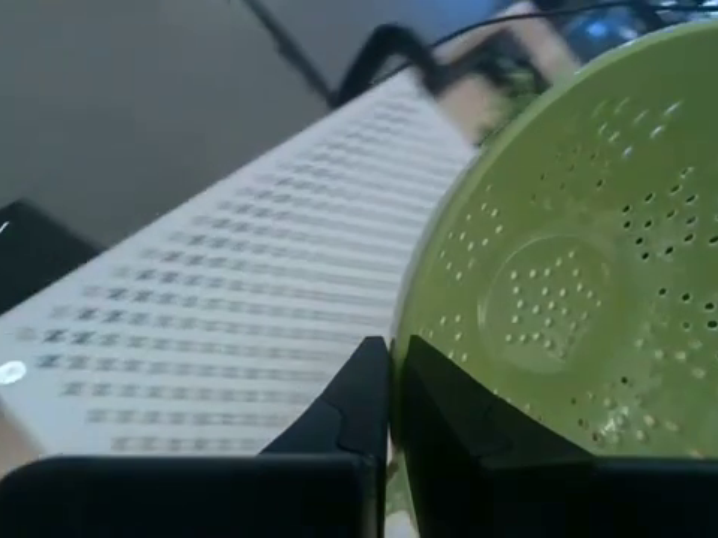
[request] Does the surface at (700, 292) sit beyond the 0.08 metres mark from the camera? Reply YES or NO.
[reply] YES
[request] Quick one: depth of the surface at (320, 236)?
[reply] Roughly 0.277 metres
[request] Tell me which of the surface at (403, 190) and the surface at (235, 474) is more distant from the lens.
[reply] The surface at (403, 190)
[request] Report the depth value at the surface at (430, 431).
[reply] Roughly 0.075 metres
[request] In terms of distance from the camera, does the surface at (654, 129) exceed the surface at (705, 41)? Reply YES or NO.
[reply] YES
